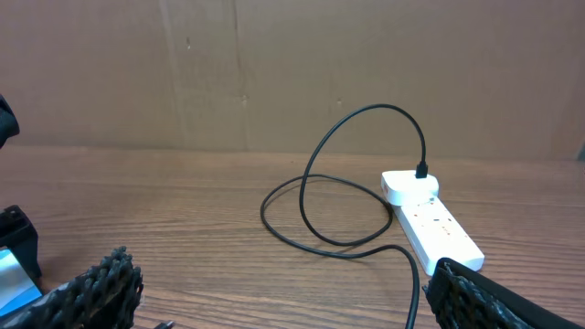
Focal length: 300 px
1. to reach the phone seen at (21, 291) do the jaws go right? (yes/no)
No.
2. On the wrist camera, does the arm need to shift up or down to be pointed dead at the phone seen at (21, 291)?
Down.
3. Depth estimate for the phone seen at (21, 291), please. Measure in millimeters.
288 mm.
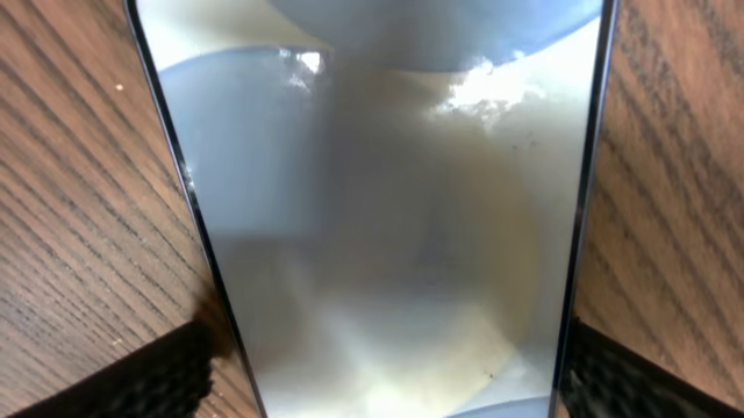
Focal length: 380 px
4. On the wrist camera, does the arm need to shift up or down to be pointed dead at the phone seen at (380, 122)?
Up.
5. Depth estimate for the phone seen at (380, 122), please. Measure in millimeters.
73 mm.
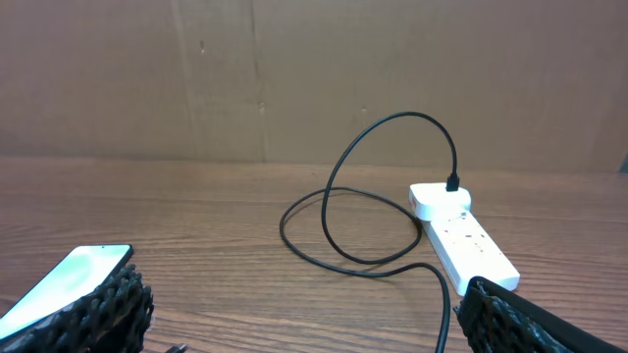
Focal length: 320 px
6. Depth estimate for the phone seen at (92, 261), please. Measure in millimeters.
371 mm.
